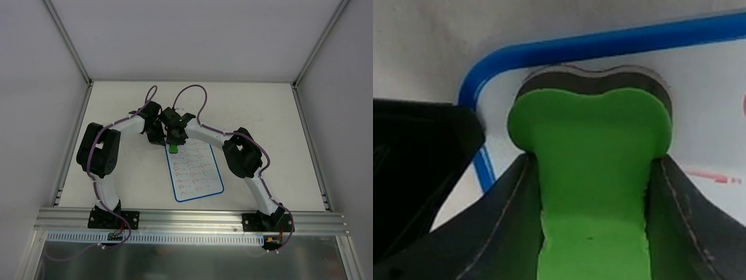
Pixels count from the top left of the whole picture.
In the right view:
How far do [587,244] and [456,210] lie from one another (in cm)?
5.2

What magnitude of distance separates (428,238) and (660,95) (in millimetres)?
76

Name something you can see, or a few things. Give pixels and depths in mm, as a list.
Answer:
- green bone-shaped eraser (587, 183): 150 mm

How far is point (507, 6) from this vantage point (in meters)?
0.156

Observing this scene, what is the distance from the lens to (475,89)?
0.168m

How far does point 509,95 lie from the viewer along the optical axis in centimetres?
16.5

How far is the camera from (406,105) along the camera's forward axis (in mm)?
140

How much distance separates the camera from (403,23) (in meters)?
0.163

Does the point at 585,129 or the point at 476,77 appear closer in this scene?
the point at 585,129

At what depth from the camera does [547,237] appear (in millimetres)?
160

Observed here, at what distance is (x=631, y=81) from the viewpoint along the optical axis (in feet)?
0.471

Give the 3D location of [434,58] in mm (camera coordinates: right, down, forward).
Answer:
(-36, -24, 167)

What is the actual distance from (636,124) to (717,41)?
0.105 ft

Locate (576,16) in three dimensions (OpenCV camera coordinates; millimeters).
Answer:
(5, -34, 153)

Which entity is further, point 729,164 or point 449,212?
point 449,212

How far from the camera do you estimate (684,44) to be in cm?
14.9
